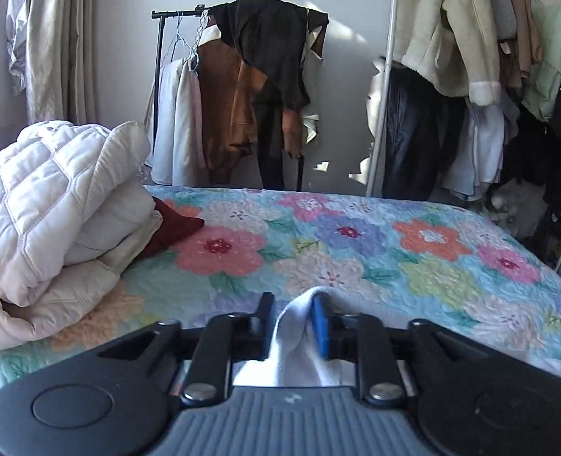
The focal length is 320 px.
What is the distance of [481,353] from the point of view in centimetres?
6.7

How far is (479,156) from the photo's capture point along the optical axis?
1.096 metres

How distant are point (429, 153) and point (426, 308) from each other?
79.9 cm

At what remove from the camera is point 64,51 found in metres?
0.884

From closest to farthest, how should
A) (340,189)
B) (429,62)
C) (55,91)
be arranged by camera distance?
(429,62), (55,91), (340,189)

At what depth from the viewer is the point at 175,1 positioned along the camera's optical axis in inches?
41.56

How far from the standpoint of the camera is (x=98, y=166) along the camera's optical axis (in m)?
0.328

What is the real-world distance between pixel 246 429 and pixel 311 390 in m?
0.017

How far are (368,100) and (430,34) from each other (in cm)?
55.0

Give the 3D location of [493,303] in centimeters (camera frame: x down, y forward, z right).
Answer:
(12.3, 41.9, 34.4)

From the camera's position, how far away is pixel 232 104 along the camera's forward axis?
96.1 centimetres

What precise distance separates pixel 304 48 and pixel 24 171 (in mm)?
876

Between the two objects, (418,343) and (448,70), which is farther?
(448,70)

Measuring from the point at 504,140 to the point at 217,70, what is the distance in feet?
3.829

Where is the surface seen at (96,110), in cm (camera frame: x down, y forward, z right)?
(-54.3, 121.9, -86.0)

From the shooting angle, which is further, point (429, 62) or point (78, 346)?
point (429, 62)

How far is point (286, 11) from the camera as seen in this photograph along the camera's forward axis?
32.75 inches

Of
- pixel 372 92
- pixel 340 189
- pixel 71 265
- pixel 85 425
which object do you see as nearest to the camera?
pixel 85 425

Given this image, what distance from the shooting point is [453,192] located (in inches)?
45.96

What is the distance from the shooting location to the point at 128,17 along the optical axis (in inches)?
41.61

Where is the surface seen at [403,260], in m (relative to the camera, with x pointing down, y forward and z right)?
(0.058, 0.538, 0.222)

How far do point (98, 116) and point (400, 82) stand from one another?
4.269ft
